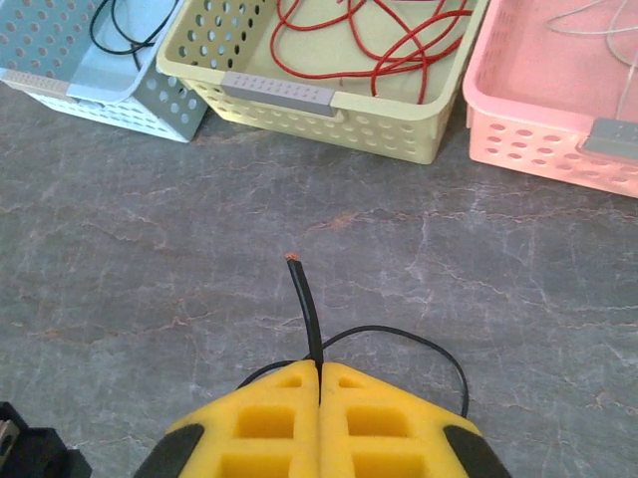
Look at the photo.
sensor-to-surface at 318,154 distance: 31.7cm.
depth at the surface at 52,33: 39.6cm.
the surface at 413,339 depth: 25.6cm.
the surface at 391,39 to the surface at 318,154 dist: 11.8cm.
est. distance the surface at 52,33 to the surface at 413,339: 45.8cm.
